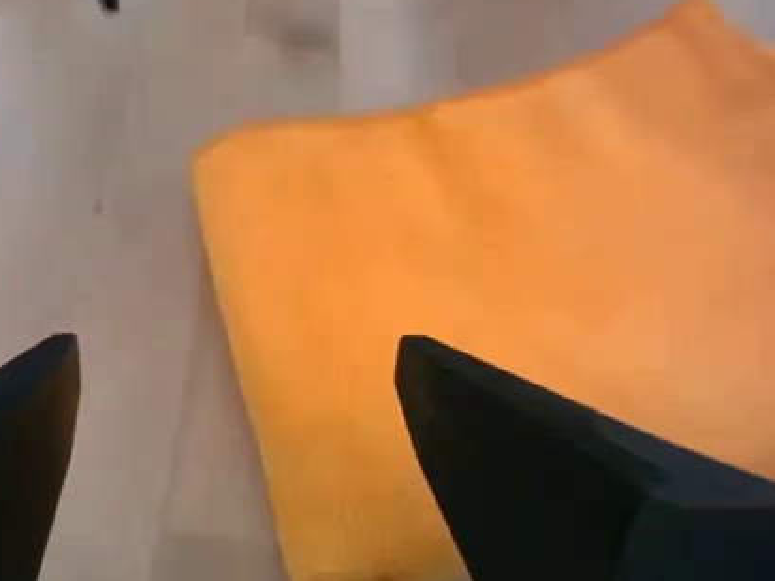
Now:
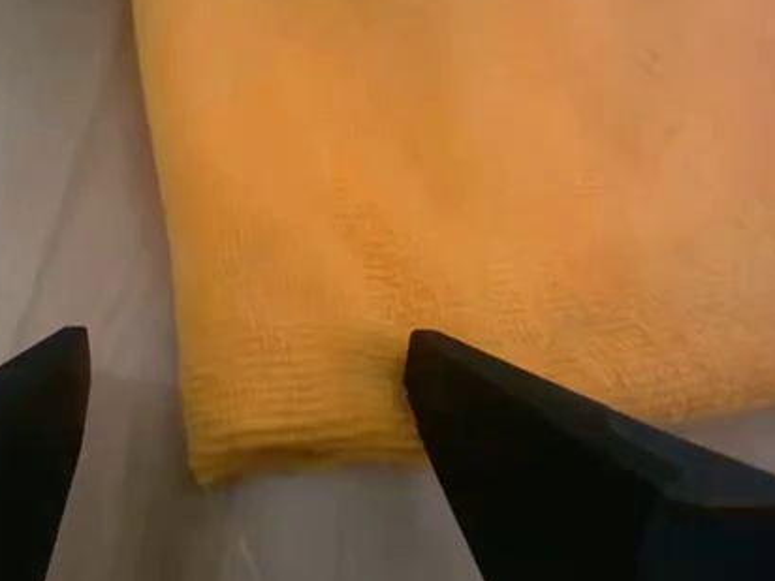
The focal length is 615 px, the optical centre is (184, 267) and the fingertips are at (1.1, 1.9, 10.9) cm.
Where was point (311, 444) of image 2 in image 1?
[380, 576]
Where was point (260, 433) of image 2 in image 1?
[341, 574]
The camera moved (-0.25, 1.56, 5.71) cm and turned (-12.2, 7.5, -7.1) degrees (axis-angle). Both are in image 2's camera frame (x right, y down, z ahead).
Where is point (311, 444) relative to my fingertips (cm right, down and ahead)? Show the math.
Match in image 1: (380, 576)
Lens distortion: small
Without the rotation = (380, 576) rotated by (12.2, -7.5, 7.1) degrees = (255, 434)
Disparity in x = 255 - 311 = -56 px
Pixels from centre = 255 - 184 = 71 px
Depth = (focal length · move right - pixels from centre · move ahead) / disparity = (615 · (-0.25) - 71 · 5.71) / (-56) = (-153.75 - 405.41) / (-56) = -559.16 / (-56) = 10.0 cm
Right of the camera = (x - centre x) · depth / focal length = (311 - 184) · 10.0 / 615 = 2.1 cm
Down from the camera = (y - centre y) · depth / focal length = (444 - 267) · 10.0 / 615 = 2.9 cm
From the fingertips = (right, down, depth) - fingertips = (2.1, 2.9, 10.0) - (1.1, 1.9, 10.9) = (1.0, 1.0, -0.9) cm
Between the fingers? yes
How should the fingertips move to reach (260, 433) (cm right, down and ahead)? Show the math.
Match in image 1: (341, 574)
Lens distortion: small
Without the rotation = (341, 574) rotated by (12.2, -7.5, 7.1) degrees = (221, 430)
Disparity in x = 221 - 260 = -39 px
Pixels from centre = 221 - 184 = 37 px
Depth = (focal length · move right - pixels from centre · move ahead) / disparity = (615 · (-0.25) - 37 · 5.71) / (-39) = (-153.75 - 211.27) / (-39) = -365.02 / (-39) = 9.4 cm
Right of the camera = (x - centre x) · depth / focal length = (260 - 184) · 9.4 / 615 = 1.2 cm
Down from the camera = (y - centre y) · depth / focal length = (433 - 267) · 9.4 / 615 = 2.5 cm
From the fingertips = (right, down, depth) - fingertips = (1.2, 2.5, 9.4) - (1.1, 1.9, 10.9) = (0.1, 0.6, -1.5) cm
Between the fingers? yes
